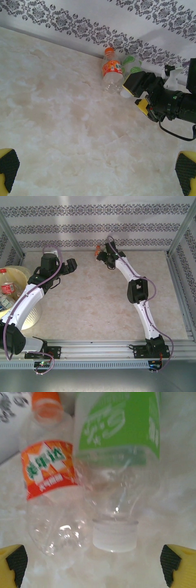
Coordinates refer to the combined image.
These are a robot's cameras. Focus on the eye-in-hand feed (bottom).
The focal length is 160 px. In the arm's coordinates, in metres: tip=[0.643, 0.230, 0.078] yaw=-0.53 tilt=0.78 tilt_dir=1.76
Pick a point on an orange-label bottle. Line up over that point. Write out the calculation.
Orange-label bottle: pixel (50, 473)
Where the gripper would land: (108, 546)
Error right in the picture ≈ -0.042 m
Error up in the picture ≈ 0.052 m
Picture right, in the arm's axes = (cos(yaw), sin(yaw)) = (cos(-0.53), sin(-0.53)) = (0.863, -0.506)
Picture up, in the arm's axes = (-sin(yaw), cos(yaw)) = (0.506, 0.863)
Move = error right · picture right + error up · picture up = -0.042 · (0.863, -0.506) + 0.052 · (0.506, 0.863) = (-0.010, 0.066) m
New position = tip + move = (0.643, 0.230) + (-0.010, 0.066) = (0.633, 0.296) m
Length of the move = √((-0.010)² + 0.066²) = 0.067 m
Lined up to begin with (within 0.02 m)? 0.067 ≥ 0.02, so no
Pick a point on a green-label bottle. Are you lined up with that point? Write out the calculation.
Green-label bottle: pixel (119, 445)
Where the gripper would land: (108, 546)
Error right in the picture ≈ 0.016 m
Error up in the picture ≈ 0.062 m
Picture right, in the arm's axes = (cos(yaw), sin(yaw)) = (cos(-0.53), sin(-0.53)) = (0.863, -0.506)
Picture up, in the arm's axes = (-sin(yaw), cos(yaw)) = (0.506, 0.863)
Move = error right · picture right + error up · picture up = 0.016 · (0.863, -0.506) + 0.062 · (0.506, 0.863) = (0.045, 0.045) m
New position = tip + move = (0.643, 0.230) + (0.045, 0.045) = (0.688, 0.275) m
Length of the move = √(0.045² + 0.045²) = 0.064 m
Lined up (within 0.02 m)? 0.064 ≥ 0.02, so no
